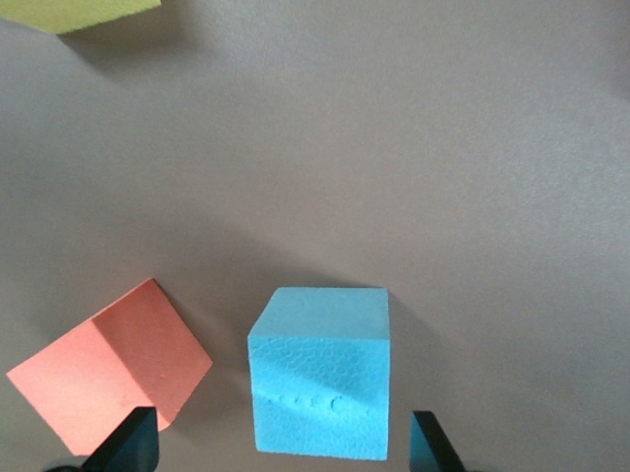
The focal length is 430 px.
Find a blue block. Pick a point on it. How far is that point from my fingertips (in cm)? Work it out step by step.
Where the fingertips would meet: at (284, 433), depth ≈ 16.4 cm
Blue block: at (319, 340), depth ≈ 17.5 cm
Forward = object depth - fingertip depth = 17.5 - 16.4 = 1.1 cm
Right of the fingertips ≈ 1.4 cm
Down from the fingertips ≈ -3.4 cm
Total distance = √(forward² + right² + down²) = √(1.1² + 1.4² + (-3.4)²) = 3.8 cm
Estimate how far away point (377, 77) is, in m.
0.198
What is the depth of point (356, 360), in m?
0.175
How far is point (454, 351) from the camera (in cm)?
23.1
